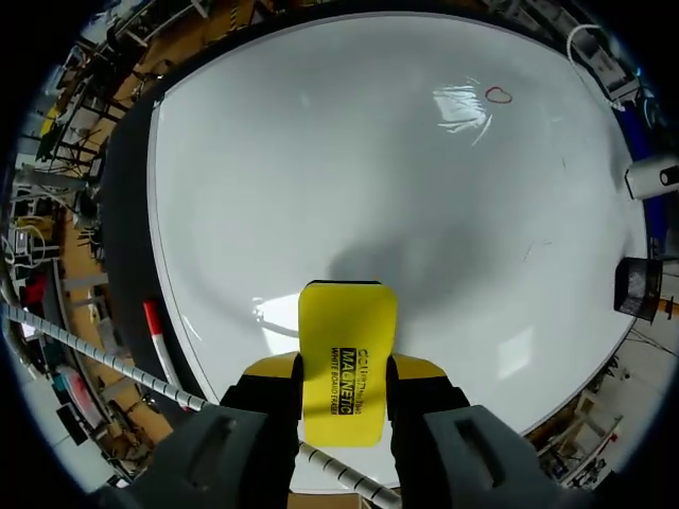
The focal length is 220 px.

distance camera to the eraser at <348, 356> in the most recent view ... 9 centimetres
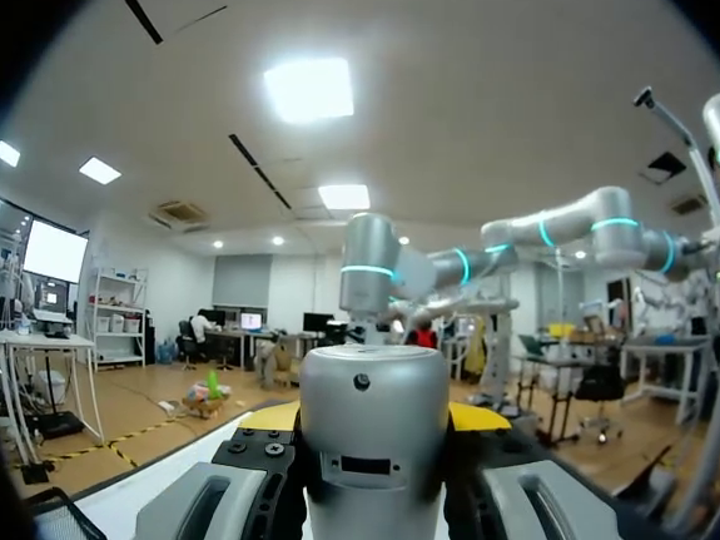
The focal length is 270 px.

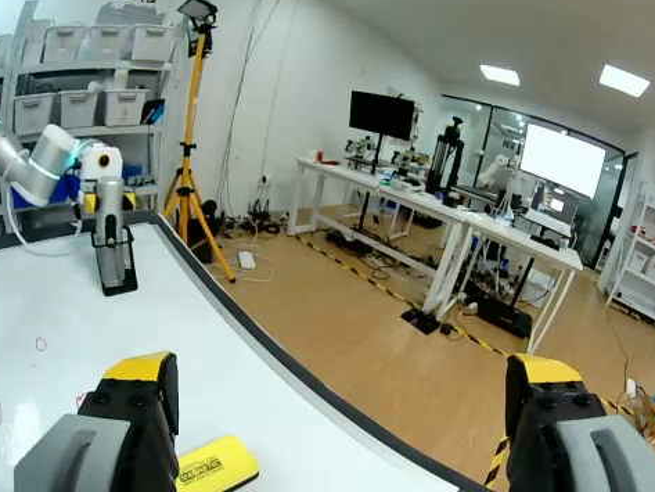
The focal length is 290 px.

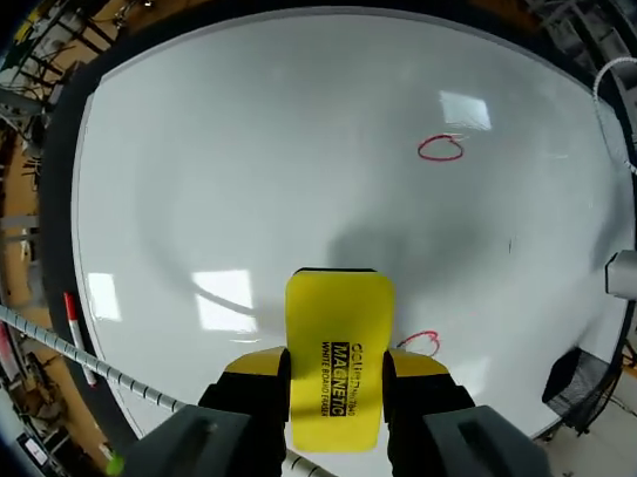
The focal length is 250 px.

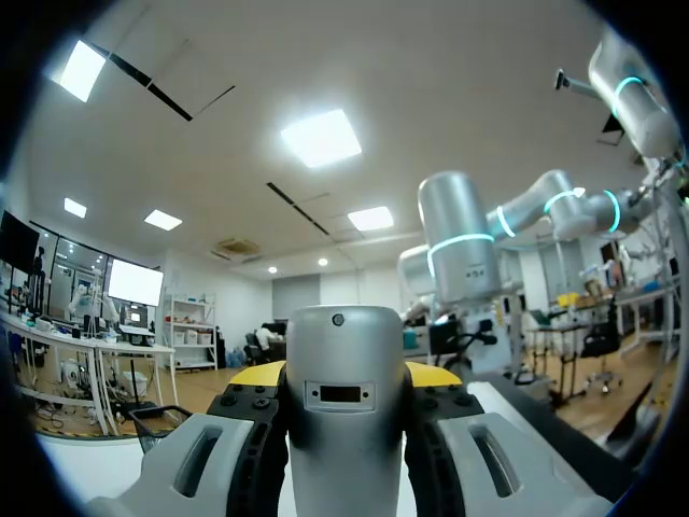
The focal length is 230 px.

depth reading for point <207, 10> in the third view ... 117 centimetres
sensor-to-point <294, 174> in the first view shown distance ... 16 centimetres
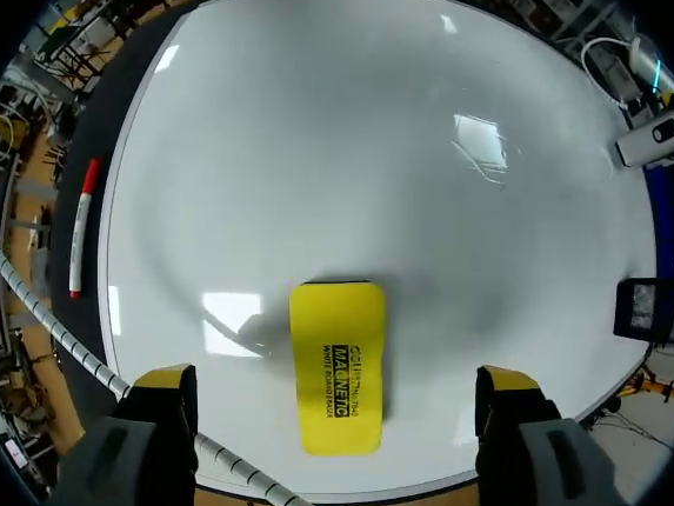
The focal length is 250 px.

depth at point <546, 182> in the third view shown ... 159 centimetres
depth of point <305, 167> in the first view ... 16 centimetres
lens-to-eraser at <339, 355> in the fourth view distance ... 9 centimetres
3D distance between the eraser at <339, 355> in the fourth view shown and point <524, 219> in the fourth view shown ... 21 centimetres
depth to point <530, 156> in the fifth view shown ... 190 centimetres
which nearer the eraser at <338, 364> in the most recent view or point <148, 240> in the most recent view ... the eraser at <338, 364> in the most recent view
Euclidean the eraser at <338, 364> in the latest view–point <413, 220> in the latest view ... 10 centimetres
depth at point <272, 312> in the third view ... 172 centimetres
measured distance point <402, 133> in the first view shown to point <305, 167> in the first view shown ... 8 centimetres
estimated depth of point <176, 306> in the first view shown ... 17 centimetres
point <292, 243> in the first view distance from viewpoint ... 16 centimetres
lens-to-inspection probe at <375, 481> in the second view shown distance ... 6 centimetres
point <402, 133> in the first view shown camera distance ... 15 centimetres
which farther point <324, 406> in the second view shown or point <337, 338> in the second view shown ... point <337, 338> in the second view shown
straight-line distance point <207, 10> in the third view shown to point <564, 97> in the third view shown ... 497 centimetres
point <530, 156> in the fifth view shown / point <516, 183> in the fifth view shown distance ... 60 centimetres
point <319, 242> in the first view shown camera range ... 16 centimetres
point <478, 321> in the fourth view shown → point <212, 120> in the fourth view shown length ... 28 centimetres
